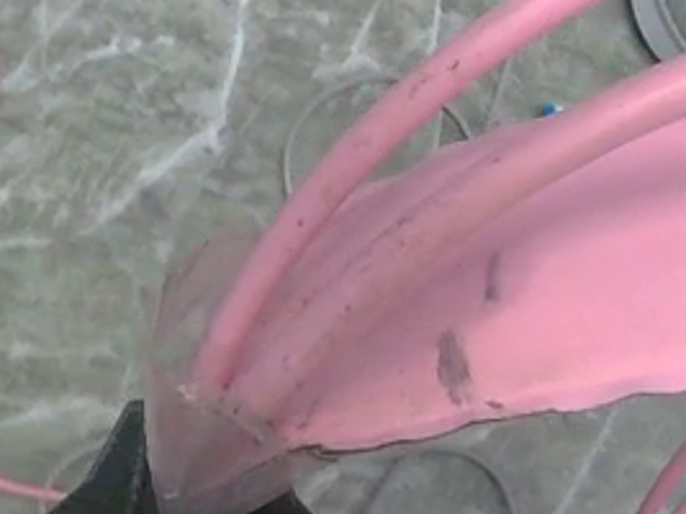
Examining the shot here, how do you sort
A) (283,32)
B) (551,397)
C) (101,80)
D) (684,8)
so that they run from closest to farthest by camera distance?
(551,397) → (101,80) → (283,32) → (684,8)

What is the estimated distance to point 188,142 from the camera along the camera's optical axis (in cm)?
44.4

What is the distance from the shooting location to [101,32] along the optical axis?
0.43 m

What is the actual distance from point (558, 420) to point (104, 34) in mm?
287

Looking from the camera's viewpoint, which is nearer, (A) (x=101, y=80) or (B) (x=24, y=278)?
(B) (x=24, y=278)

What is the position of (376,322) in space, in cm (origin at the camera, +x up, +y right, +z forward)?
(-0.7, 0.3, 10.3)

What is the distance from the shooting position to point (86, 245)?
16.38 inches

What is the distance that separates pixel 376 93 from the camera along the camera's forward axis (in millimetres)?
492

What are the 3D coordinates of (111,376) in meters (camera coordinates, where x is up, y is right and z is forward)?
(-0.050, -0.097, 0.412)

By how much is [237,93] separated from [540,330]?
0.37 meters

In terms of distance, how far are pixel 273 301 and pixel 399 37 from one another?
41.3 centimetres

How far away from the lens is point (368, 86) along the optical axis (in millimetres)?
490

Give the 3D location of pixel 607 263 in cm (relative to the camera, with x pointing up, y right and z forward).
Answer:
(-0.1, 2.6, 10.4)

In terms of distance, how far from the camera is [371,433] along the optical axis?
0.10 m

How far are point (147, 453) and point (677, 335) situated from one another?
0.187 feet

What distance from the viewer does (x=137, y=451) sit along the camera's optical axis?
11.8 cm

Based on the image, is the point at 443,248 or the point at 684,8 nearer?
the point at 443,248

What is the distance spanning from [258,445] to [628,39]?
0.51 metres

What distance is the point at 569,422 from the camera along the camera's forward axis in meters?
0.51

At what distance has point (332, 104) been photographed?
48.0 centimetres

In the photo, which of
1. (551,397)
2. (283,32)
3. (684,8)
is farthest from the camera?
(684,8)

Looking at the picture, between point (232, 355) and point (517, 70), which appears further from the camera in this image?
point (517, 70)

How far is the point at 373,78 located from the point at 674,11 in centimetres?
16.5
